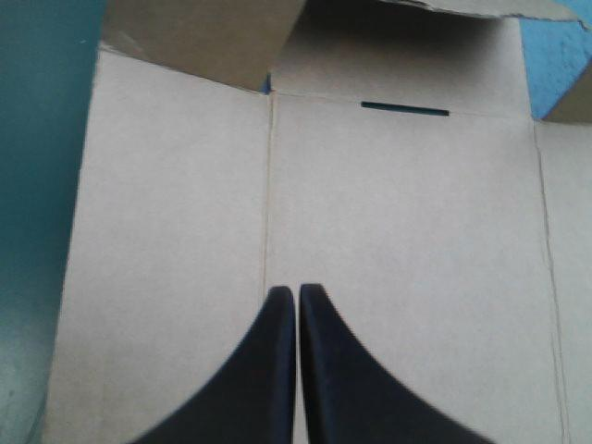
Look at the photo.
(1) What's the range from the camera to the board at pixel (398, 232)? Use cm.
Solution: The camera is 27.1 cm from the board at pixel (398, 232).
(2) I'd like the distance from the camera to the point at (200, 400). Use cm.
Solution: The depth is 7.0 cm.
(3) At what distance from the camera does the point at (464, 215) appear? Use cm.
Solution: Maybe 28.1 cm.
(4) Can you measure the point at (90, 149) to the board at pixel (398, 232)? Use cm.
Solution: About 18.3 cm.
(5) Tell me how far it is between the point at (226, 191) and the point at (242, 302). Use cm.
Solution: approx 6.4 cm
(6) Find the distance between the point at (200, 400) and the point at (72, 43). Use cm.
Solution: That's roughly 26.4 cm.
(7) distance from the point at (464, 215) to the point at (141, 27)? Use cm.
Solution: They're about 22.0 cm apart.
